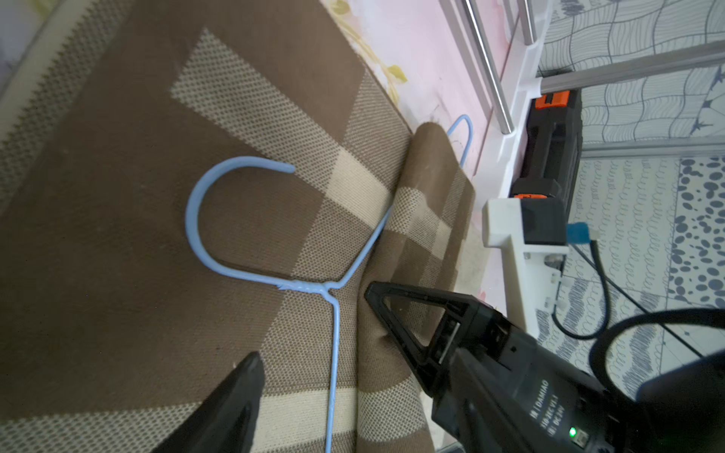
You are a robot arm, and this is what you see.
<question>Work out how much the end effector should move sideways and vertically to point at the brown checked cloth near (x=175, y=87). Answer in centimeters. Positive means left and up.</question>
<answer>(+7.3, +8.7)</answer>
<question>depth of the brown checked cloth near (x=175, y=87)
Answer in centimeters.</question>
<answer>10.2</answer>
